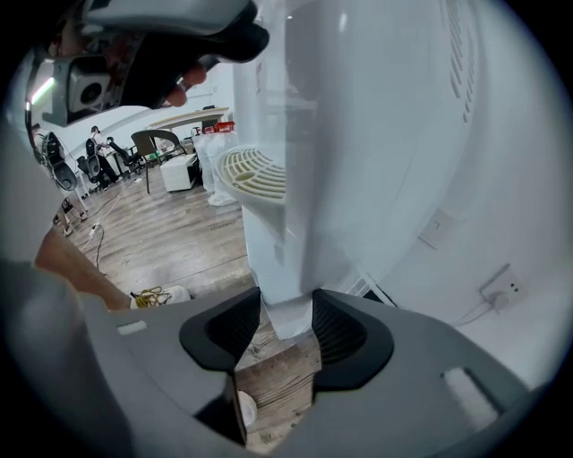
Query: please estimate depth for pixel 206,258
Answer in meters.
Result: 0.546 m
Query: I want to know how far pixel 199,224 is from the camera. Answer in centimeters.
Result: 72.8 cm
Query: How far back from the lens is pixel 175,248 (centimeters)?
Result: 57.9 cm
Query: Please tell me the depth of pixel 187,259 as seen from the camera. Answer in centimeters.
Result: 53.4 cm
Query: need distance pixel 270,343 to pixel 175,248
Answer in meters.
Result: 0.626 m
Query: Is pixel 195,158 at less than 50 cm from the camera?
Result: no
